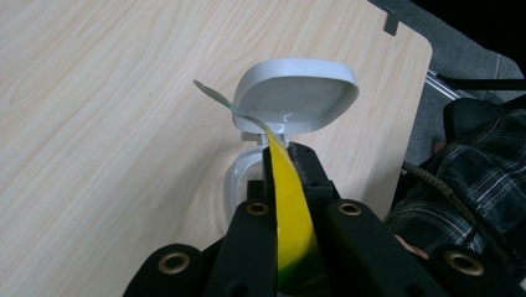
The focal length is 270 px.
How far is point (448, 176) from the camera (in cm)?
28.2
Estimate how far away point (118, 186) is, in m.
0.265
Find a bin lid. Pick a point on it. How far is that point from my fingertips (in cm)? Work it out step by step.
Where the fingertips would meet: at (287, 163), depth ≈ 11.2 cm
Bin lid: at (297, 92), depth ≈ 16.7 cm
Ahead = object depth − fingertip depth = 16.7 − 11.2 = 5.5 cm
Right of the fingertips ≈ 1.1 cm
Down from the fingertips ≈ -4.1 cm
Straight-line distance = √(ahead² + right² + down²) = √(5.5² + 1.1² + (-4.1)²) = 6.9 cm
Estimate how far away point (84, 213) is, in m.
0.251
